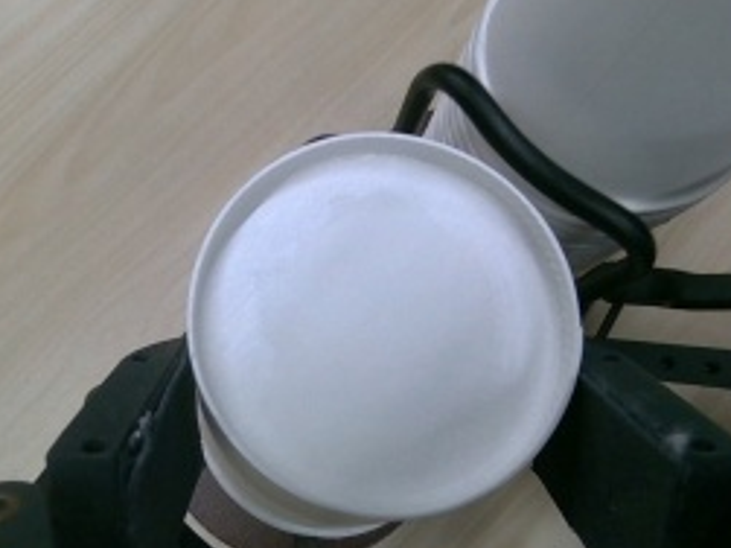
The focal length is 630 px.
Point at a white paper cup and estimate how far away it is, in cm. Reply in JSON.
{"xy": [388, 336], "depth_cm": 8.5}
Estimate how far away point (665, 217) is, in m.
0.16
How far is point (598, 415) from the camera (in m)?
0.08
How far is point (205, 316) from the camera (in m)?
0.09
